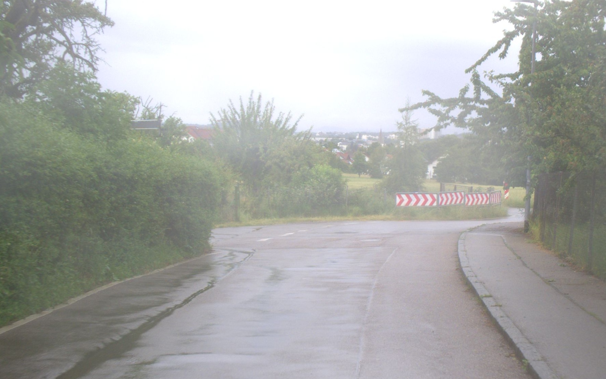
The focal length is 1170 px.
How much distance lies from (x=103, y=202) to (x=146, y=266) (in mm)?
2382

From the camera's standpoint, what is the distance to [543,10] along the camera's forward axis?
3043 cm

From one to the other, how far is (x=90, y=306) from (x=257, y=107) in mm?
57628

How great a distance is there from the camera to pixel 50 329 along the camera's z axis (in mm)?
10999

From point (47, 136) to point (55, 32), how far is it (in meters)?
8.85

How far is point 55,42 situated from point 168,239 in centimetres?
485

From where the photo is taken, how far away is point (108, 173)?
15.3m

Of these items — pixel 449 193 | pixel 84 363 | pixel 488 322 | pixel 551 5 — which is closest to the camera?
pixel 84 363

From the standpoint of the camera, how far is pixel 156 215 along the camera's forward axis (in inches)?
729

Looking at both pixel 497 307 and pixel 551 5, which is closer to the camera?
pixel 497 307

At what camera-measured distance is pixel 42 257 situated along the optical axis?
12.0 m

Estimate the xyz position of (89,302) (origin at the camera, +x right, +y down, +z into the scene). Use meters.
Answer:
(-2.40, 1.26, 13.21)

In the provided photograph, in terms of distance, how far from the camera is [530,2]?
101ft

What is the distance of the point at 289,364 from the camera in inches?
376

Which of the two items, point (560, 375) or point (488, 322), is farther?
point (488, 322)

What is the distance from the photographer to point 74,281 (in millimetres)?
13529

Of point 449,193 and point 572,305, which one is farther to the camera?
point 449,193

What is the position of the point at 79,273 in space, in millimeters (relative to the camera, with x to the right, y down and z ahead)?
(-2726, 1022, 14328)

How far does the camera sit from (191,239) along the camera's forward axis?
2165 centimetres

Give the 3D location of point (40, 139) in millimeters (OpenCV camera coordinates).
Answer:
(-2463, -468, 11024)

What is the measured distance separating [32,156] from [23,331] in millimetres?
1645

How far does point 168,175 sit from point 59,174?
6345 mm

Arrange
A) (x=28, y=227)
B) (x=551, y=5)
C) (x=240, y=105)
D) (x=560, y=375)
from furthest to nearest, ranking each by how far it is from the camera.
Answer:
(x=240, y=105)
(x=551, y=5)
(x=28, y=227)
(x=560, y=375)
